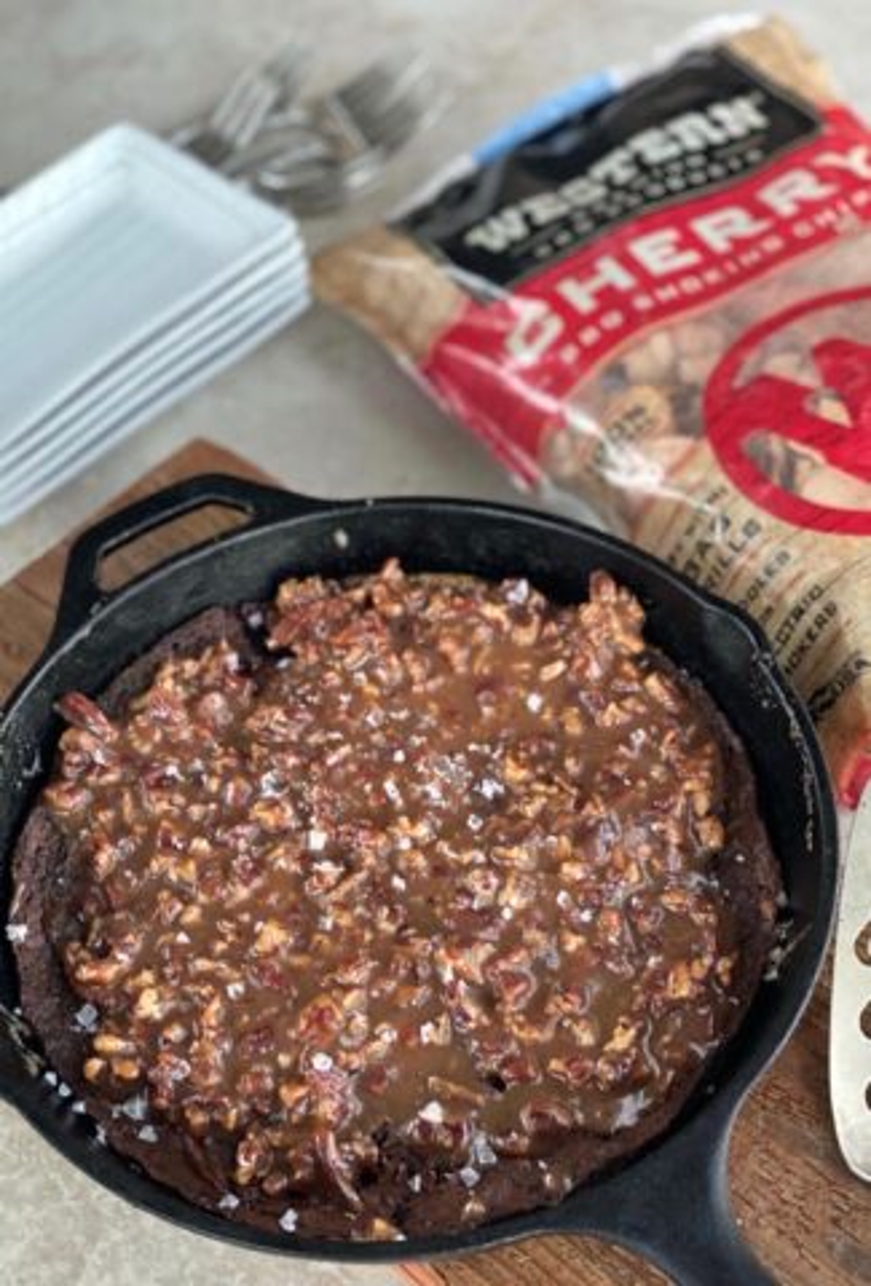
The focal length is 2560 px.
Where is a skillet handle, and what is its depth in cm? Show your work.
Pixel: (156, 518)
Opposite edges: (65, 580), (330, 502)
Size in the image = √((330 − 65)² + (580 − 502)²) = 276 px
True size ≈ 10.0 cm
Depth = focal length × true size / size in the image = 2560 × 10.0 / 276 = 92.8 cm
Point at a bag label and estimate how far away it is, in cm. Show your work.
Pixel: (615, 170)
Opposite edges: (427, 245), (786, 95)
Size in the image = √((786 − 427)² + (245 − 95)²) = 389 px
True size ≈ 16.0 cm
Depth = focal length × true size / size in the image = 2560 × 16.0 / 389 = 105.3 cm
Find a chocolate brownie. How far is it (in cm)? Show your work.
Pixel: (395, 901)
Opposite edges: (25, 976), (759, 826)
Size in the image = √((759 − 25)² + (976 − 826)²) = 749 px
True size ≈ 25.1 cm
Depth = focal length × true size / size in the image = 2560 × 25.1 / 749 = 85.8 cm
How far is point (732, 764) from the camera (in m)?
0.881
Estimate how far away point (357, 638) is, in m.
0.916
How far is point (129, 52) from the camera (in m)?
1.248
